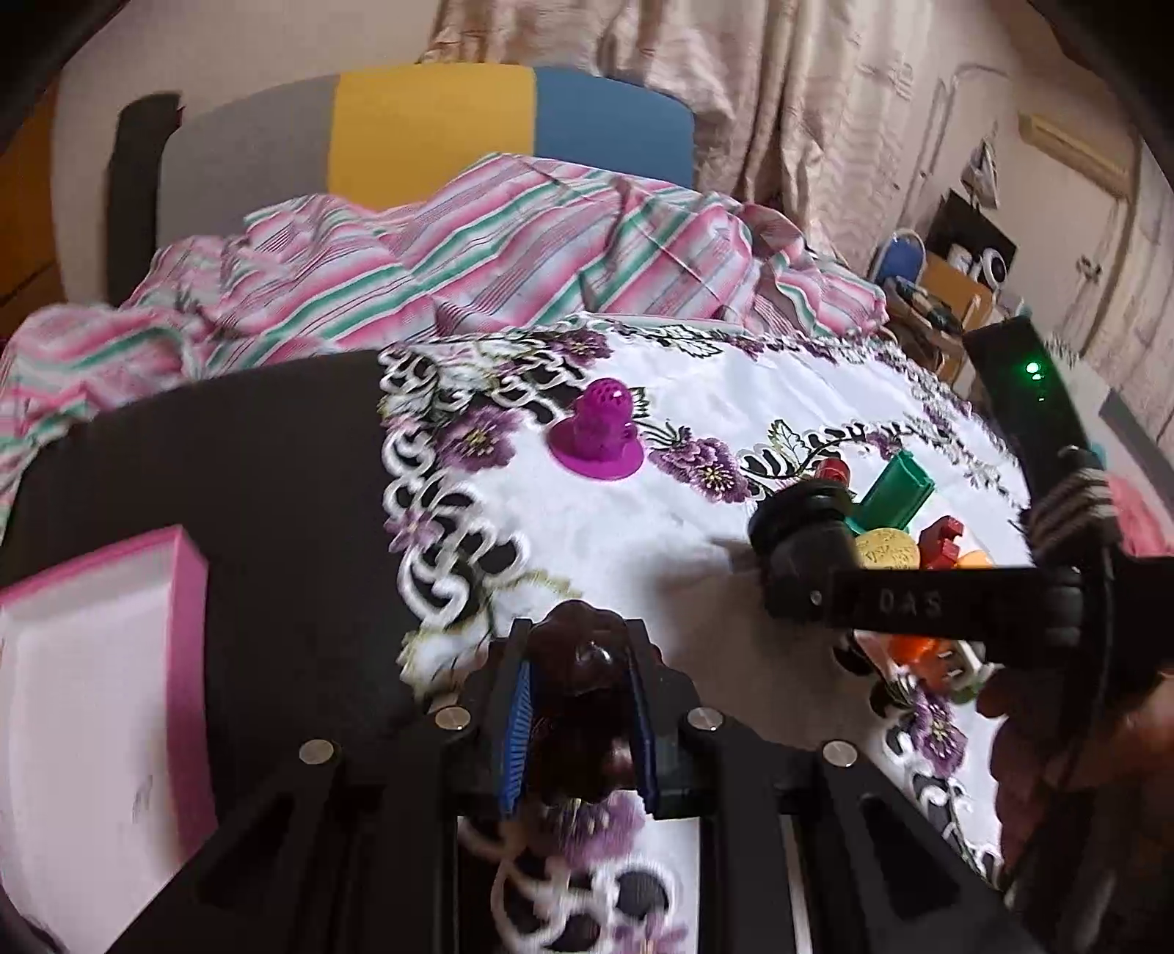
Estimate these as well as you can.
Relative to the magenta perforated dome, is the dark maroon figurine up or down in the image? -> down
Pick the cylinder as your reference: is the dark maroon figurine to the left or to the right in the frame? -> left
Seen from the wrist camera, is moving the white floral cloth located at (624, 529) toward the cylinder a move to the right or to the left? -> right
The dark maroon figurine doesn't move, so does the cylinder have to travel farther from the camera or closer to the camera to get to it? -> closer
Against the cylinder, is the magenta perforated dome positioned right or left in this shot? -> left
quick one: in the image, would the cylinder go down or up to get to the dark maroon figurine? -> down
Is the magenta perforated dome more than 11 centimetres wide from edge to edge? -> nope
